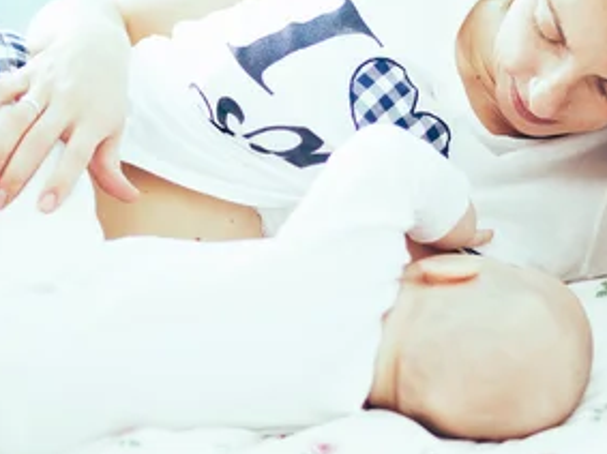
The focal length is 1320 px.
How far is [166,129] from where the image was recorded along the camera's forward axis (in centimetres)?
119

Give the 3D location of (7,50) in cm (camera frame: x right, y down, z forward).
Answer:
(-27, -16, 120)

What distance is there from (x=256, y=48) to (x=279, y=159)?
12 centimetres

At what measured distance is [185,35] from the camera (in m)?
1.33

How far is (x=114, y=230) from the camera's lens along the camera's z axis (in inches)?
44.3

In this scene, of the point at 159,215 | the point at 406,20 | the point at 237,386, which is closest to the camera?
the point at 237,386

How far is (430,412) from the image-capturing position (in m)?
1.01

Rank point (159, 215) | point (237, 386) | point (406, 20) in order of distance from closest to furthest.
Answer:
point (237, 386) → point (159, 215) → point (406, 20)

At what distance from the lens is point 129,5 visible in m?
1.42

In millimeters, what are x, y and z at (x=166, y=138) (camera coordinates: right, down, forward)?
(-123, -80, 1187)

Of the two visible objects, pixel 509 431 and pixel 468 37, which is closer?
pixel 509 431

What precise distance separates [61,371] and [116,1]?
59 centimetres

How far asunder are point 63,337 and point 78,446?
0.27 ft

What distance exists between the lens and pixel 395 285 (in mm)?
1047

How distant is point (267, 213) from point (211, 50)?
18cm

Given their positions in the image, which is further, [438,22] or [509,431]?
[438,22]

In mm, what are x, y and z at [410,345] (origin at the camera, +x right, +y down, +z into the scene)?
(82, 90, 1010)

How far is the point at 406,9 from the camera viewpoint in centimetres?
137

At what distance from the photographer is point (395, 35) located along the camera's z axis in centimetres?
134

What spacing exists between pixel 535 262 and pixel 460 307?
30 centimetres

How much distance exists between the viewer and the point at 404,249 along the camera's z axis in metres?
1.05

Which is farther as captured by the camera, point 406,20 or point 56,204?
point 406,20

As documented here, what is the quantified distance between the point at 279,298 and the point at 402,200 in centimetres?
14
